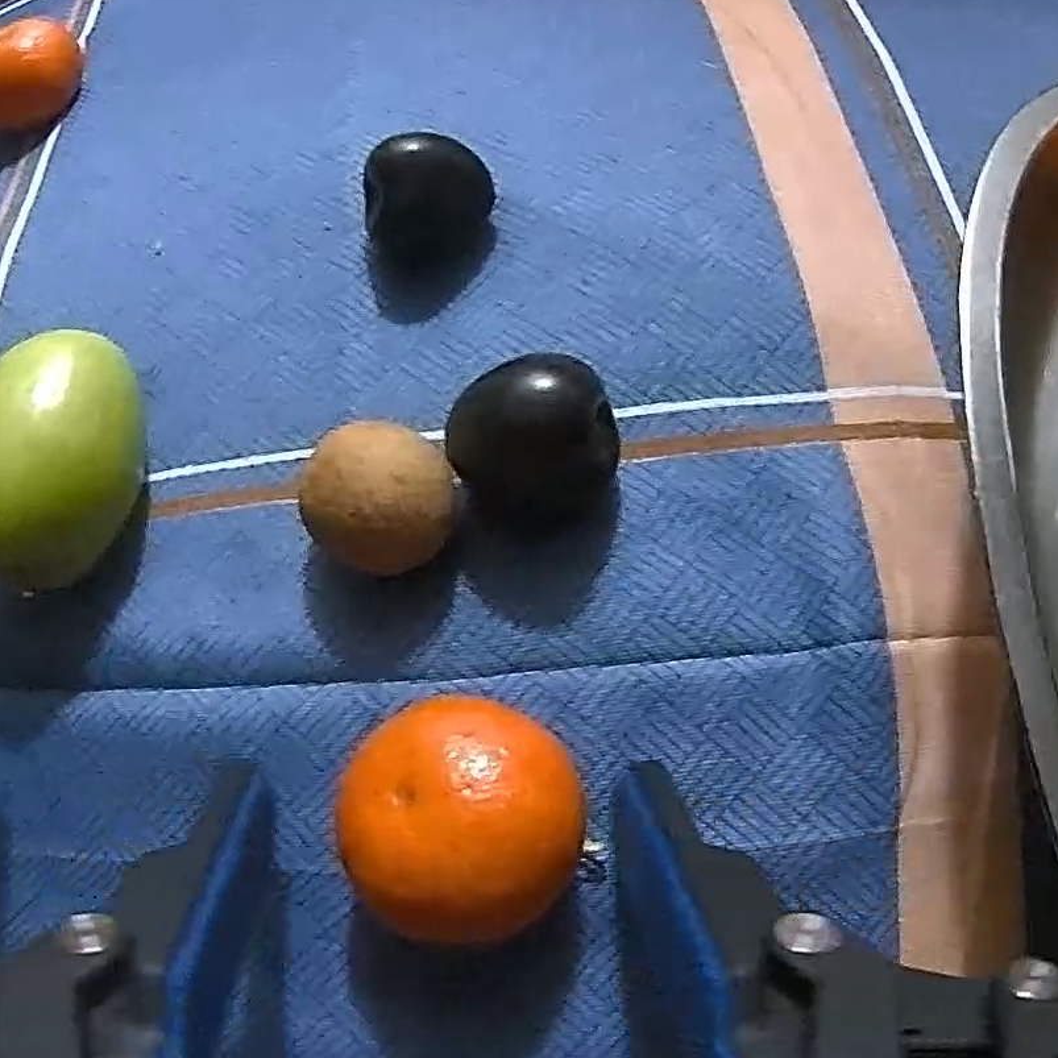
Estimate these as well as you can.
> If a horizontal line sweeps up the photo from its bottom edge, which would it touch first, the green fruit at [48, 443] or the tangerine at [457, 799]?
the tangerine
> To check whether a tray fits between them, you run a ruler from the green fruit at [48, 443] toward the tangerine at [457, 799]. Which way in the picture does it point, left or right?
right
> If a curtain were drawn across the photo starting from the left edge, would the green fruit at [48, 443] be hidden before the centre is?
yes
